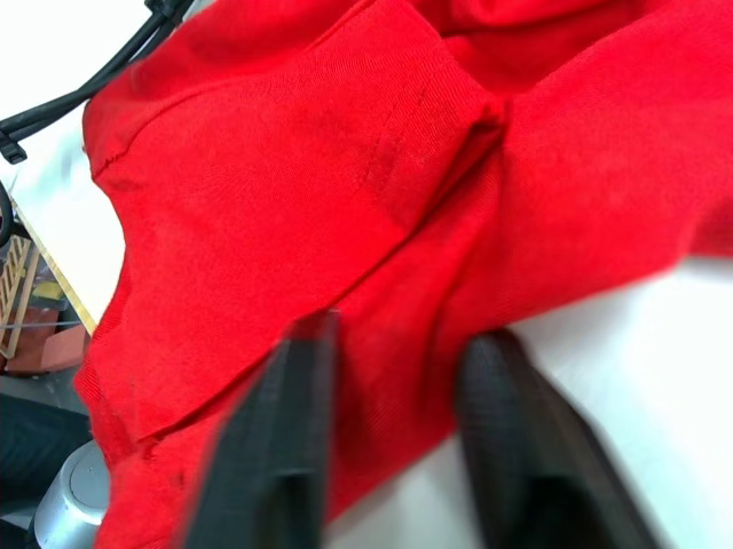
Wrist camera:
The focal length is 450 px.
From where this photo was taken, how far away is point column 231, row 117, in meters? 0.121 m
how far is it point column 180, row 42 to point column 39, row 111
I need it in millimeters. 86 mm
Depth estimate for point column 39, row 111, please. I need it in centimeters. 18.4 cm
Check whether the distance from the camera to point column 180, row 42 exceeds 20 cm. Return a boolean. False
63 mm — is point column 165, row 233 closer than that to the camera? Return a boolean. False
